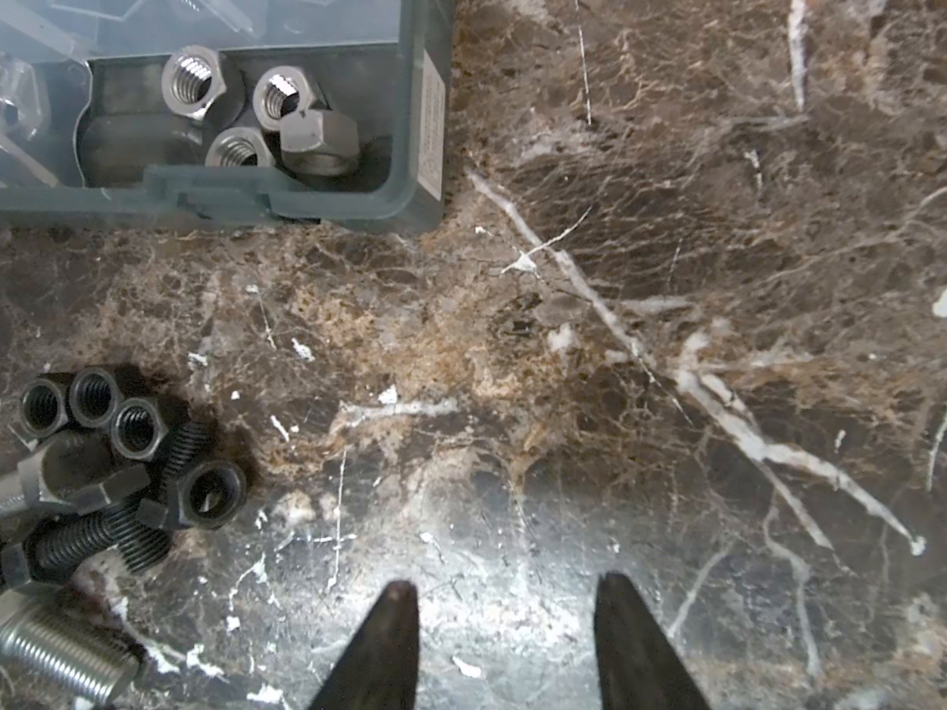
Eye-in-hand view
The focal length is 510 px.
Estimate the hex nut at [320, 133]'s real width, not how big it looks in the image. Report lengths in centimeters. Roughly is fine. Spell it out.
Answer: two centimetres
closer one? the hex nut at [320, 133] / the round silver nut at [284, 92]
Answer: the hex nut
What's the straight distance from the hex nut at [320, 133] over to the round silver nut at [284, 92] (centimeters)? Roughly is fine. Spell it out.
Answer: four centimetres
